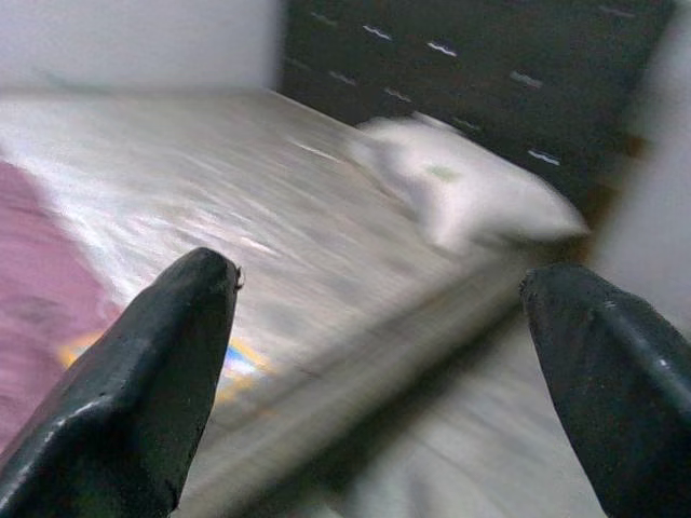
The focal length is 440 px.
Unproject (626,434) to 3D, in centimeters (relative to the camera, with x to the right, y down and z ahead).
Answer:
(4.3, 2.7, 6.7)

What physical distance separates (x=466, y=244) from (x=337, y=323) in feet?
1.322

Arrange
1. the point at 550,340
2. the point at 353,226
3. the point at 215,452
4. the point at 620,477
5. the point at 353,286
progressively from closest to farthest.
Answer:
the point at 620,477
the point at 550,340
the point at 215,452
the point at 353,286
the point at 353,226

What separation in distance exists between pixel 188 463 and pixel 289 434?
1.942 ft

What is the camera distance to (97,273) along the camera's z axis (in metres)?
0.645

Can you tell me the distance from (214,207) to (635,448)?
3.089 feet

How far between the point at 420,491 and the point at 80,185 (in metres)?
0.950

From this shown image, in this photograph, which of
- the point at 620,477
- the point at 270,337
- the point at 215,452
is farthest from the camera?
the point at 270,337

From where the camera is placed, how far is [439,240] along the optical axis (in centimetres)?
96.2

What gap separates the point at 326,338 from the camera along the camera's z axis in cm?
66.5

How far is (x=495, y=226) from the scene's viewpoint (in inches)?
38.21

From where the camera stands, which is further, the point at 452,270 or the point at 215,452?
the point at 452,270

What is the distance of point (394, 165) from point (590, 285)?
110.7 centimetres

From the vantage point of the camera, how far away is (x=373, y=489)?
0.890 m

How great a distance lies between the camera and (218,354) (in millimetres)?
90

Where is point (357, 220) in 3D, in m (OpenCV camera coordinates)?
(0.031, -0.079, 1.005)

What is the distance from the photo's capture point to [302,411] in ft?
2.050

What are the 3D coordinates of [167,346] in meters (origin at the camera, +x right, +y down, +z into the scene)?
(-0.026, 0.013, 0.065)

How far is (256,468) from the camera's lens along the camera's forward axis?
609 mm

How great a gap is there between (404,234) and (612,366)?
0.925m

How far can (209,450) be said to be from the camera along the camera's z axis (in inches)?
20.64

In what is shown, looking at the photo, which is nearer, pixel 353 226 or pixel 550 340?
pixel 550 340

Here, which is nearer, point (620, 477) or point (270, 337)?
point (620, 477)
